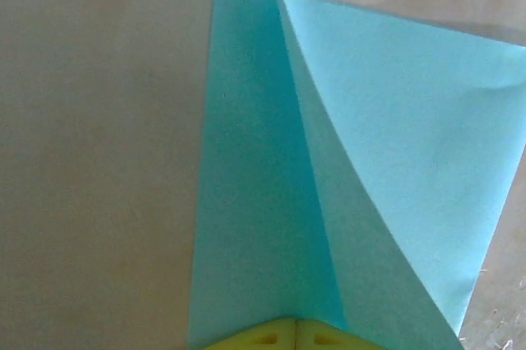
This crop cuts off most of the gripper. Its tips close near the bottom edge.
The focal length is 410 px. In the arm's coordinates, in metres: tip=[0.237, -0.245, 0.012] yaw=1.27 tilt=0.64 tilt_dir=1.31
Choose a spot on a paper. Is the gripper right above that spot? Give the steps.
Paper: at (382, 144)
Going straight down, the gripper lands at: (292, 336)
Gap right in the picture: about 0.022 m
Gap up in the picture: about 0.043 m
Picture right, in the arm's axes = (cos(yaw), sin(yaw)) = (cos(1.27), sin(1.27)) = (0.296, 0.955)
Picture up, in the arm's axes = (-sin(yaw), cos(yaw)) = (-0.955, 0.296)
Move = gap right * picture right + gap up * picture up = 0.022 * (0.296, 0.955) + 0.043 * (-0.955, 0.296) = (-0.035, 0.034) m
Goal = tip + move = (0.237, -0.245) + (-0.035, 0.034) = (0.202, -0.211) m
Distance to move = sqrt((-0.035)^2 + 0.034^2) = 0.049 m
Lined up (within 0.02 m)? 0.049 >= 0.02, so no
